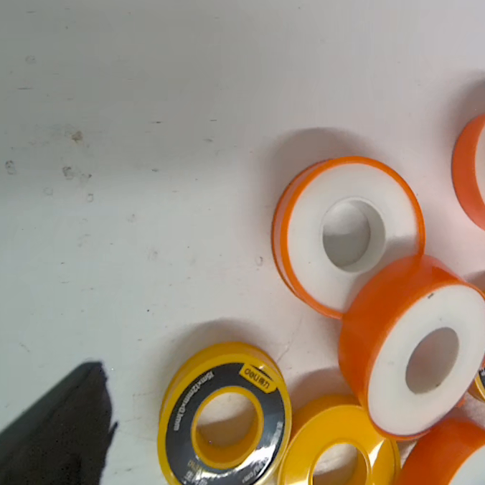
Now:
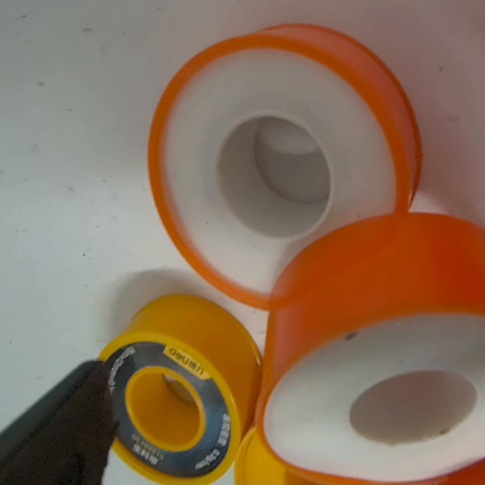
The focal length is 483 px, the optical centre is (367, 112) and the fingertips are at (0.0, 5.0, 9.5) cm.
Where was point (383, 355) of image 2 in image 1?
[436, 313]
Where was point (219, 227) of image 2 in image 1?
[316, 265]
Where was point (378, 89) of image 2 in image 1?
[408, 193]
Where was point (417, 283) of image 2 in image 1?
[447, 275]
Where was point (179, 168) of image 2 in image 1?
[297, 227]
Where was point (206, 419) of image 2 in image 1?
[263, 428]
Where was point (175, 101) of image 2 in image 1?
[306, 186]
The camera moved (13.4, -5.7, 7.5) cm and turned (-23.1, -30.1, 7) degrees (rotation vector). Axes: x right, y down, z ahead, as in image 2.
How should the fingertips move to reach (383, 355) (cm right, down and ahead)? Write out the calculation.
In image 1: (436, 313)
Lens distortion: small
Corrected for the turn = (436, 313) rotated by (23.1, 30.1, -7) degrees = (747, 98)
Parallax in x = 747 - 383 = 364 px
Pixels from centre = 747 - 367 = 380 px
Depth = (focal length * move right - pixels from centre * move ahead) / parallax = (483 * 13.4 - 380 * 7.5) / 364 = (6472.2 - 2850) / 364 = 3622.2 / 364 = 10.0 cm
Right of the camera: about 0.3 cm
Down from the camera: about 4.7 cm
From the fingertips = (right, down, depth) - fingertips = (0.3, 4.7, 10.0) - (0.0, 5.0, 9.5) = (0.3, -0.3, 0.5) cm
Between the fingers? maybe
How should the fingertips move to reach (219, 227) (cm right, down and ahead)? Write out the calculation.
In image 1: (316, 265)
Lens distortion: small
Corrected for the turn = (316, 265) rotated by (23.1, 30.1, -7) degrees = (590, 54)
Parallax in x = 590 - 219 = 371 px
Pixels from centre = 590 - 367 = 223 px
Depth = (focal length * move right - pixels from centre * move ahead) / parallax = (483 * 13.4 - 223 * 7.5) / 371 = (6472.2 - 1672.5) / 371 = 4799.7 / 371 = 12.9 cm
Right of the camera: about -3.9 cm
Down from the camera: about 2.9 cm
From the fingertips = (right, down, depth) - fingertips = (-3.9, 2.9, 12.9) - (0.0, 5.0, 9.5) = (-3.9, -2.1, 3.4) cm
Between the fingers? no
